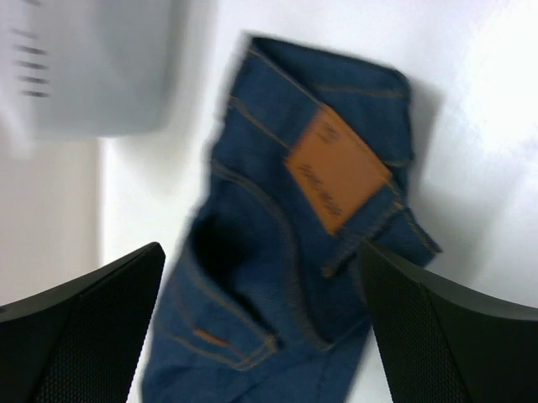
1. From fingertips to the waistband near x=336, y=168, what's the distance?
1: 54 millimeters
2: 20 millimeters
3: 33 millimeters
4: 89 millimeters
4
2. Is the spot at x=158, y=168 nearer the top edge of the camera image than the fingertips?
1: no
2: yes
2
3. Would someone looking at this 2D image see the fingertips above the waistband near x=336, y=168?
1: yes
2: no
2
